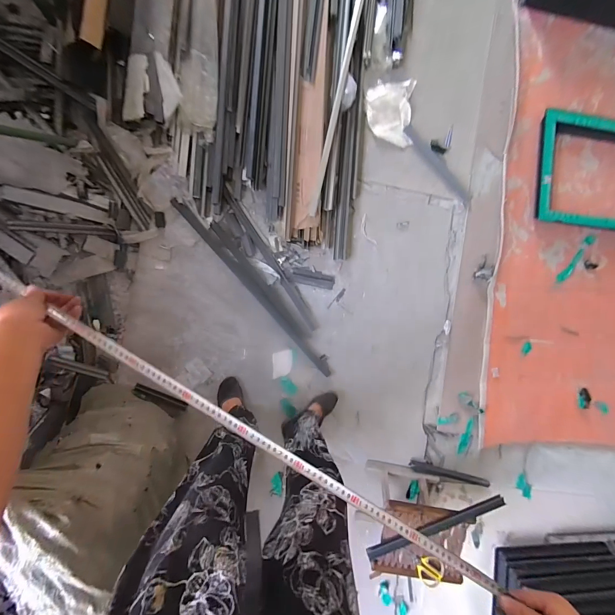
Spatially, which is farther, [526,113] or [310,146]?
[526,113]

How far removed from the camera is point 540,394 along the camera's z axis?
1.406 metres

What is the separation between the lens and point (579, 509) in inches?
54.77

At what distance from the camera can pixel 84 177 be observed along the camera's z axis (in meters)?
1.073

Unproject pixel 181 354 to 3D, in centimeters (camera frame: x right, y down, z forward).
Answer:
(-48.2, 17.8, 117.3)

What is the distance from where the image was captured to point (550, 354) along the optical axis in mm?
1408

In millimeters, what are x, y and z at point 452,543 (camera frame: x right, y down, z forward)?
(500, 816, 1066)

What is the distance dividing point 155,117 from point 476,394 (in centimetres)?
167.6

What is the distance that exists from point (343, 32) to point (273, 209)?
75.5 cm

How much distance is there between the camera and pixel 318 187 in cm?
118.8

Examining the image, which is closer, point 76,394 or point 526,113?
point 76,394

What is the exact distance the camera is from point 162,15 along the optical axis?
109.3 cm

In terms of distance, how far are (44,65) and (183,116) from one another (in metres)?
0.459

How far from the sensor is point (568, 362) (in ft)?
4.564

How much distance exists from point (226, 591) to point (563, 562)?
5.666ft

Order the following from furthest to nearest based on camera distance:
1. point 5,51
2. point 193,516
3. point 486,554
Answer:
point 486,554
point 5,51
point 193,516

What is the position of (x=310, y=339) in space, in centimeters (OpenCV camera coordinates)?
(1.4, 13.2, 126.9)

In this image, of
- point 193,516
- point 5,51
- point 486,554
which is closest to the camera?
point 193,516

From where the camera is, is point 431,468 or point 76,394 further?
point 431,468

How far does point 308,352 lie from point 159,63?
45.77 inches

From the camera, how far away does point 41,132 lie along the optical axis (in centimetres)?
102.7

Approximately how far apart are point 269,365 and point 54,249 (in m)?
0.859

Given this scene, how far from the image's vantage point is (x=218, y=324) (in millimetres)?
1200
